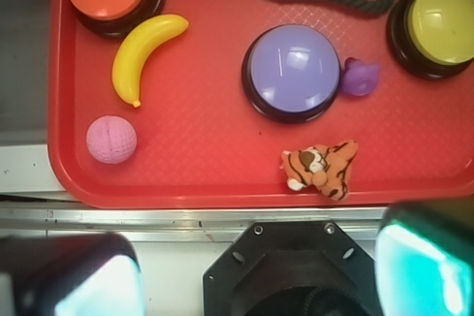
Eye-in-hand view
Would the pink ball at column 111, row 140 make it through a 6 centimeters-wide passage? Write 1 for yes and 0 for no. 1
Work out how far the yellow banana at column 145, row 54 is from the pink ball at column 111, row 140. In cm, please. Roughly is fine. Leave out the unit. 8
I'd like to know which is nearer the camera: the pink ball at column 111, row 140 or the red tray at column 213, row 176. pink ball
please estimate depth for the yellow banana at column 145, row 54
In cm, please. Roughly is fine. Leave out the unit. 28
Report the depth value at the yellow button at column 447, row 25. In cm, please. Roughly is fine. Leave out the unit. 28
